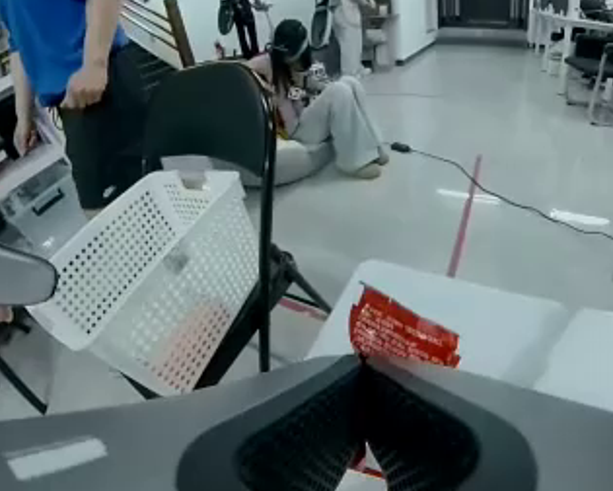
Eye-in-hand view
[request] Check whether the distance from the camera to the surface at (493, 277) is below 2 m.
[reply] yes
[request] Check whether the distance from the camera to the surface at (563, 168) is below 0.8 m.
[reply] no
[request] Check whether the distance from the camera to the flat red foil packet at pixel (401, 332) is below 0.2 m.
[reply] yes
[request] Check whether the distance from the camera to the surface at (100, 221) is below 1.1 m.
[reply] yes
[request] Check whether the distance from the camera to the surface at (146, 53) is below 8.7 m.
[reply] yes
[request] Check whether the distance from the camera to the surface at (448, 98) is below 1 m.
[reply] no
